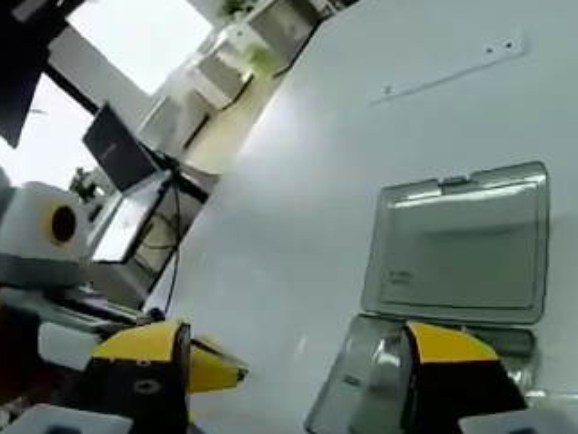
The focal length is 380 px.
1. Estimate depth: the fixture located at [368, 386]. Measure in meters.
0.321
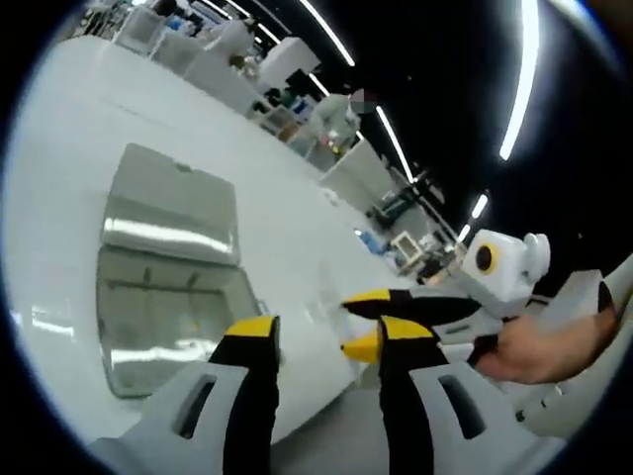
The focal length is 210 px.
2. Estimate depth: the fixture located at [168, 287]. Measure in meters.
0.168
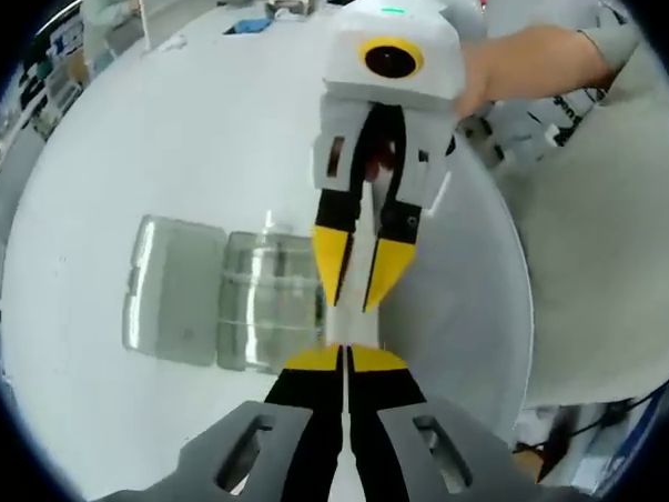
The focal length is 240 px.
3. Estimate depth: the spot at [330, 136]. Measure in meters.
0.127
